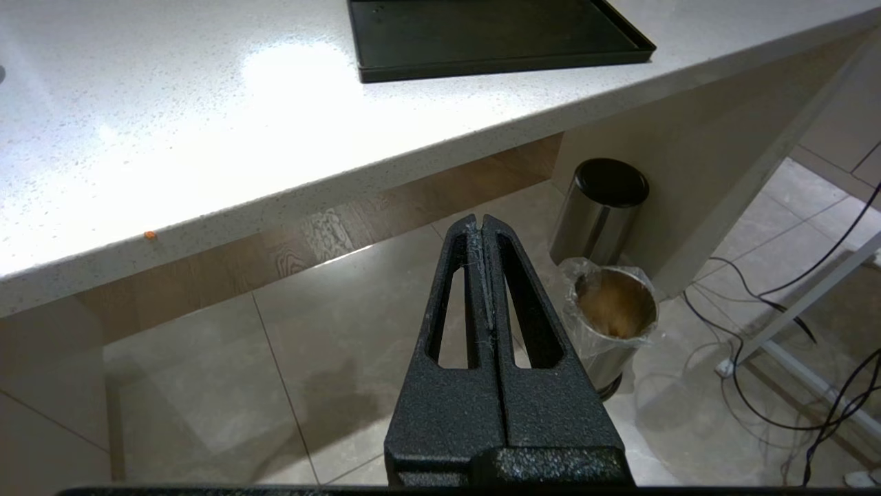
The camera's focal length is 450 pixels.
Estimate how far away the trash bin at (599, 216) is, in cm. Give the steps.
Physical size ≈ 18.3 cm
Opposite edges: (564, 203), (629, 227)
Size in pixels = sqrt((629 - 564)^2 + (227 - 203)^2) = 69 px
Depth = focal length * physical size / size in pixels = 450 * 18.3 / 69 = 119.3 cm
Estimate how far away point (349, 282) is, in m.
1.32
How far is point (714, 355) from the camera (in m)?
1.20
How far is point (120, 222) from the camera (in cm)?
33.2
